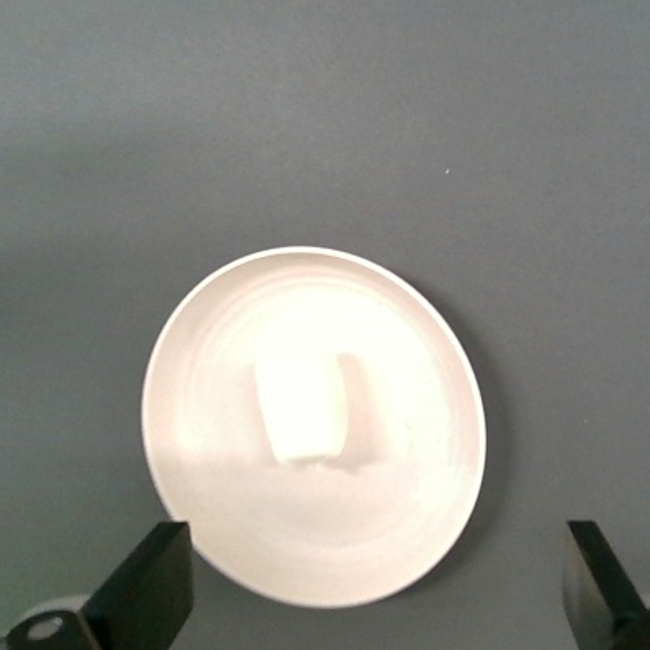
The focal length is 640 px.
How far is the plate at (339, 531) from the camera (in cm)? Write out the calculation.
Physical size: about 20.4 cm
Edge pixels: (314, 248), (314, 606)
Size in pixels = 606 - 248 = 358 px
Distance from the camera = focal length * physical size / size in pixels = 640 * 20.4 / 358 = 36.5 cm
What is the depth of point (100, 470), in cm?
40.3
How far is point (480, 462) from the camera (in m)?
0.321
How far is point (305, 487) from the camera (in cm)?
36.7
